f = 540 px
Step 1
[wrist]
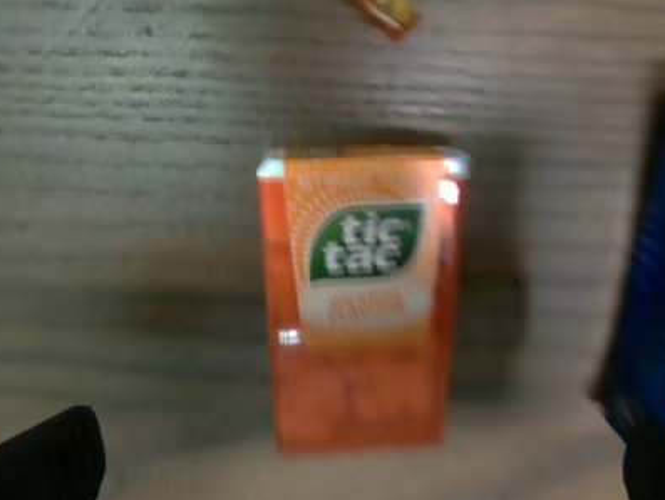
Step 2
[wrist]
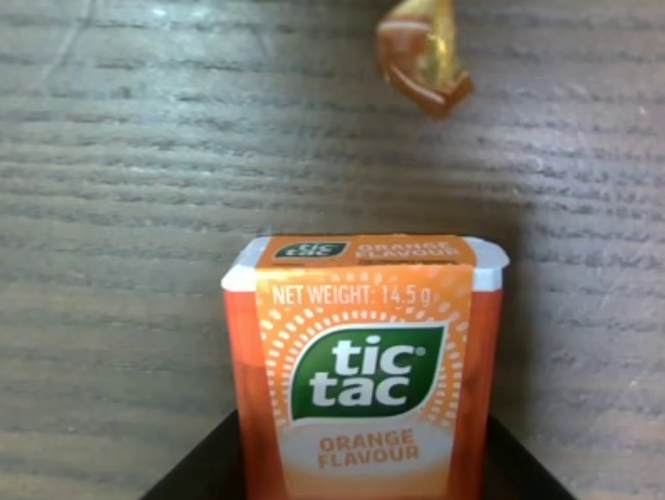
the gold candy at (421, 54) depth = 75 millimeters
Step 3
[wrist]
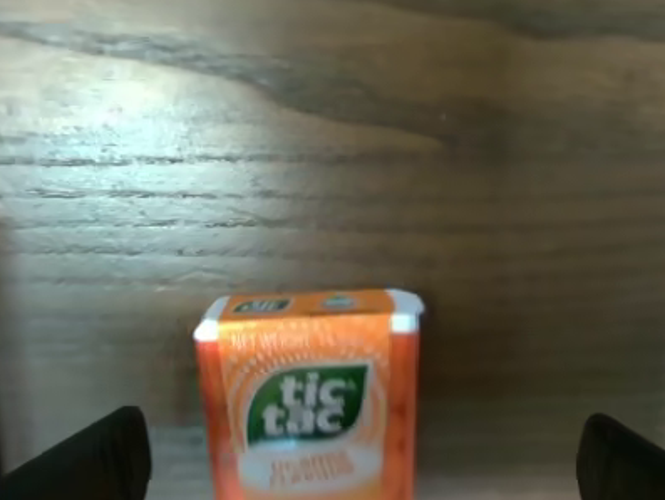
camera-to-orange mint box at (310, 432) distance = 91 millimeters
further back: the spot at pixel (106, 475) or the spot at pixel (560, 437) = The spot at pixel (560, 437)
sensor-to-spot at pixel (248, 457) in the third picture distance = 92 millimeters
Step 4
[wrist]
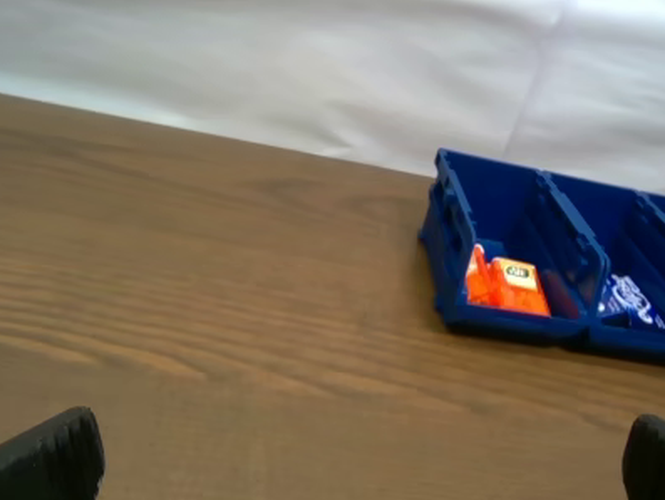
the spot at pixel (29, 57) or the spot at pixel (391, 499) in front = The spot at pixel (391, 499)
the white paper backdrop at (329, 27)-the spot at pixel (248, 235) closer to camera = The spot at pixel (248, 235)
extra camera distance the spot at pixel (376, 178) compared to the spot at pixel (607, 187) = 117 millimeters
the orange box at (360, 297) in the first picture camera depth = 103 millimeters
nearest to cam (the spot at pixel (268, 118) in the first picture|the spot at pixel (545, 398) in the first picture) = The spot at pixel (268, 118) in the first picture
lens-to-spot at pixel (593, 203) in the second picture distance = 82 millimeters
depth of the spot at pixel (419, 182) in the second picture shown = 81 millimeters
